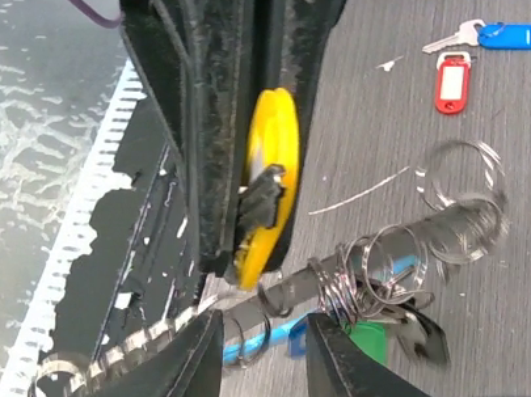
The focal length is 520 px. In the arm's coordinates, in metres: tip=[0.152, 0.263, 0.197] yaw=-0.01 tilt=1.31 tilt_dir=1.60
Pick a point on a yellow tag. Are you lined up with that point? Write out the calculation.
Yellow tag: at (273, 134)
Going straight down, the gripper lands at: (263, 322)
Error right in the picture ≈ 0.013 m
Error up in the picture ≈ 0.006 m
Picture right, in the arm's axes = (cos(yaw), sin(yaw)) = (cos(-0.01), sin(-0.01)) = (1.000, -0.010)
Picture up, in the arm's axes = (-sin(yaw), cos(yaw)) = (0.010, 1.000)
Move = error right × picture right + error up × picture up = 0.013 × (1.000, -0.010) + 0.006 × (0.010, 1.000) = (0.013, 0.006) m
New position = tip + move = (0.152, 0.263) + (0.013, 0.006) = (0.165, 0.269) m
Distance to move = √(0.013² + 0.006²) = 0.014 m
Lined up (within 0.02 m)? 0.014 < 0.02, so yes
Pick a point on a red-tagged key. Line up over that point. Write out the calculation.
Red-tagged key: at (454, 64)
Going straight down, the gripper lands at: (263, 322)
Error right in the picture ≈ 0.119 m
Error up in the picture ≈ 0.254 m
Picture right, in the arm's axes = (cos(yaw), sin(yaw)) = (cos(-0.01), sin(-0.01)) = (1.000, -0.010)
Picture up, in the arm's axes = (-sin(yaw), cos(yaw)) = (0.010, 1.000)
Move = error right × picture right + error up × picture up = 0.119 × (1.000, -0.010) + 0.254 × (0.010, 1.000) = (0.122, 0.253) m
New position = tip + move = (0.152, 0.263) + (0.122, 0.253) = (0.274, 0.516) m
Distance to move = √(0.122² + 0.253²) = 0.281 m
Lined up before the move (within 0.02 m)? 0.281 ≥ 0.02, so no
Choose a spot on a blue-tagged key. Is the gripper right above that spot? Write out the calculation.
Blue-tagged key: at (497, 36)
Going straight down, the gripper lands at: (263, 322)
Error right in the picture ≈ 0.155 m
Error up in the picture ≈ 0.278 m
Picture right, in the arm's axes = (cos(yaw), sin(yaw)) = (cos(-0.01), sin(-0.01)) = (1.000, -0.010)
Picture up, in the arm's axes = (-sin(yaw), cos(yaw)) = (0.010, 1.000)
Move = error right × picture right + error up × picture up = 0.155 × (1.000, -0.010) + 0.278 × (0.010, 1.000) = (0.158, 0.276) m
New position = tip + move = (0.152, 0.263) + (0.158, 0.276) = (0.310, 0.539) m
Distance to move = √(0.158² + 0.276²) = 0.318 m
Lined up (within 0.02 m)? 0.318 ≥ 0.02, so no
